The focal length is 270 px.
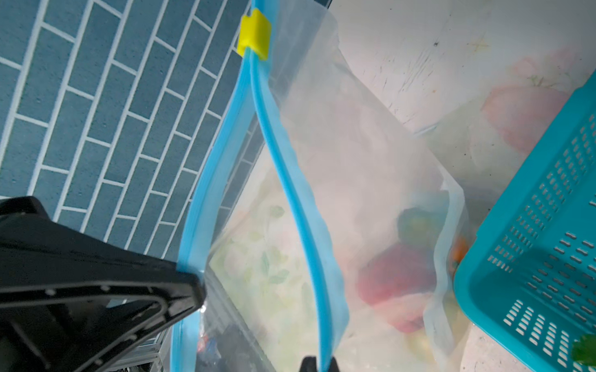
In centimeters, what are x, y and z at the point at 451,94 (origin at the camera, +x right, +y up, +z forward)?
(22.2, 12.2, 39.6)

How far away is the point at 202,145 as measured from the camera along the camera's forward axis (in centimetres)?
61.7

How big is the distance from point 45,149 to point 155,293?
1.658 ft

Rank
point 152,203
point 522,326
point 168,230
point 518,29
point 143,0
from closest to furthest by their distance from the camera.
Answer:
1. point 522,326
2. point 518,29
3. point 143,0
4. point 152,203
5. point 168,230

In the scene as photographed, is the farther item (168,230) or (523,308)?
(168,230)

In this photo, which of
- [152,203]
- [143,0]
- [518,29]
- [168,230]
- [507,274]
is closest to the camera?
[507,274]

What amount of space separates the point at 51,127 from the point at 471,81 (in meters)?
0.625

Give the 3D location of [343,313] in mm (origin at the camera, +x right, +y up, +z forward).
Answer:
(17, -43, 94)

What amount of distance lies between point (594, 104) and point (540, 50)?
0.542ft

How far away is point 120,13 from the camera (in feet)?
1.505

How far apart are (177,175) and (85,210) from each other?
0.544ft

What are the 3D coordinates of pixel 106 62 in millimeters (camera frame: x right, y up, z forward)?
(-295, 177, 469)

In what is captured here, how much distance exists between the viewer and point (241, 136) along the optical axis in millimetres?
112

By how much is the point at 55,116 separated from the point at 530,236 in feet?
2.149

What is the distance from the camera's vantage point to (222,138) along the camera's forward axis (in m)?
0.112

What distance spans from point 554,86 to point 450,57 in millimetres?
137

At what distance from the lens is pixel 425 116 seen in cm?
41.4

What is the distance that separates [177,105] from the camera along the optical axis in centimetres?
55.6

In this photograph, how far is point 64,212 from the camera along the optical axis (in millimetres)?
512

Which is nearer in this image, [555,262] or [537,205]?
[537,205]

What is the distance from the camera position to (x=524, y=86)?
0.339m

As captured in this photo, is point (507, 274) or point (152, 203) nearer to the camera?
point (507, 274)

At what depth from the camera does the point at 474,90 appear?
0.377m
